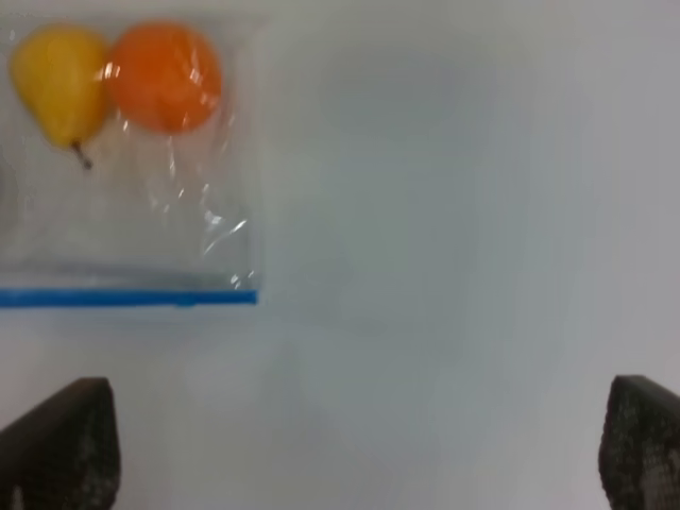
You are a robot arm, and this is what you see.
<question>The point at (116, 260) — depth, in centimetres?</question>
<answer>The depth is 44.2 cm.</answer>
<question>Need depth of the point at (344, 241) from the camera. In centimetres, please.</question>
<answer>That's 43.0 cm.</answer>
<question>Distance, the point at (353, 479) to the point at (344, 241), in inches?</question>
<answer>Best guess: 5.9 in.</answer>
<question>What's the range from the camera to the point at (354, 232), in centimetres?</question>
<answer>I'd estimate 43.2 cm.</answer>
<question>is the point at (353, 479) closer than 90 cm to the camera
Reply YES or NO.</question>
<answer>YES</answer>
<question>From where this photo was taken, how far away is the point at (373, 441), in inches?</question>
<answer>I'd say 15.2 in.</answer>
